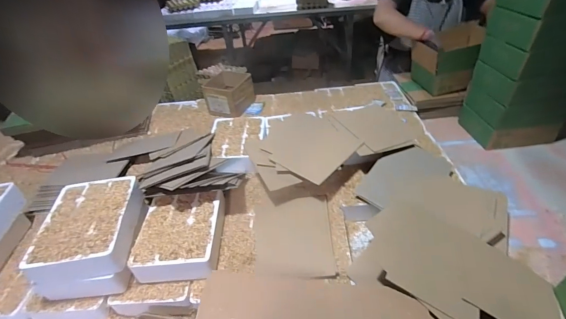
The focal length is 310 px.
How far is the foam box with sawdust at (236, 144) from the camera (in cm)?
105.5
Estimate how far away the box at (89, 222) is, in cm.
73.5
